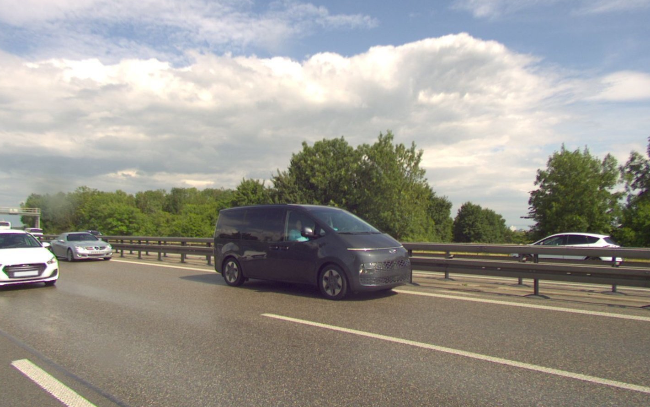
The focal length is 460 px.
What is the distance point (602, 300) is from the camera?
9072 millimetres

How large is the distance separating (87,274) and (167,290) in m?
5.24

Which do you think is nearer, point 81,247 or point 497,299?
point 497,299

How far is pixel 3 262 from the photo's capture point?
10770 millimetres

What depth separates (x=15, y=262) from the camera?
35.8 feet

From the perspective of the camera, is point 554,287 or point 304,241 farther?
point 554,287

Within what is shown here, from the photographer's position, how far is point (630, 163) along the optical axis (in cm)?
3334

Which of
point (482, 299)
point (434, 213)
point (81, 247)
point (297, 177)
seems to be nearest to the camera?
point (482, 299)

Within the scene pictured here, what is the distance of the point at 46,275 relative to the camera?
11583mm

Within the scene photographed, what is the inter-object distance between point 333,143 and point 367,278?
41.7 meters

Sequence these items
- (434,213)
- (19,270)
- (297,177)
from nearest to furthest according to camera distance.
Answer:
(19,270) → (297,177) → (434,213)

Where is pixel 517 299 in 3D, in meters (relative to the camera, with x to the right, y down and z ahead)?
(3.66, 1.78, 8.83)

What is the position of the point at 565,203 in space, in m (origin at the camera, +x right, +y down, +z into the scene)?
(16.66, -0.01, 32.52)

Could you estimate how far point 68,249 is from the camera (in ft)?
64.1

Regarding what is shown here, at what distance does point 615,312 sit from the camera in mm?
7538

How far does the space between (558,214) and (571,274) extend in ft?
88.5

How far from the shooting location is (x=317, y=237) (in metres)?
9.33

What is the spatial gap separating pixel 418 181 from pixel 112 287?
36339mm

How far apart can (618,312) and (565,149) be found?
28.7 m

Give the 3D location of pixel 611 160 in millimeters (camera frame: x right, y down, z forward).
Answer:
(19295, -2773, 31775)

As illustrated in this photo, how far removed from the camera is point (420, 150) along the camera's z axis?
44097 millimetres

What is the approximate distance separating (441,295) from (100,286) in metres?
8.21

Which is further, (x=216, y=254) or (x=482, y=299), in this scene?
(x=216, y=254)
